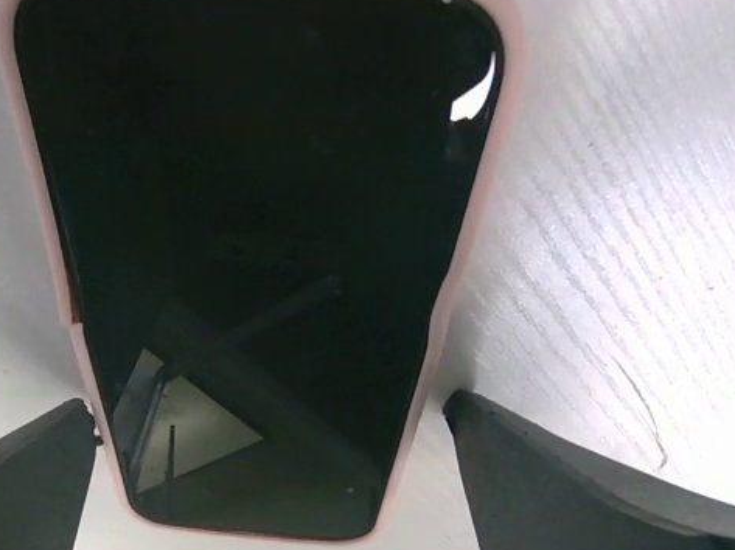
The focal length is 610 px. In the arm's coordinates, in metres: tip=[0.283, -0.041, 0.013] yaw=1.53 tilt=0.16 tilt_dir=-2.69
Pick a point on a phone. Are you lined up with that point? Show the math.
Phone: at (261, 139)
Going straight down, the gripper lands at: (272, 404)
Offset right in the image: about -0.001 m
Offset up in the image: about 0.072 m
Image right, in the arm's axes = (cos(yaw), sin(yaw)) = (cos(1.53), sin(1.53)) = (0.041, 0.999)
Image up, in the arm's axes = (-sin(yaw), cos(yaw)) = (-0.999, 0.041)
Move = offset right * image right + offset up * image up = -0.001 * (0.041, 0.999) + 0.072 * (-0.999, 0.041) = (-0.072, 0.002) m
Target = tip + move = (0.283, -0.041) + (-0.072, 0.002) = (0.211, -0.039) m
Length of the move = sqrt((-0.072)^2 + 0.002^2) = 0.072 m
Lined up (within 0.02 m)? 0.072 >= 0.02, so no
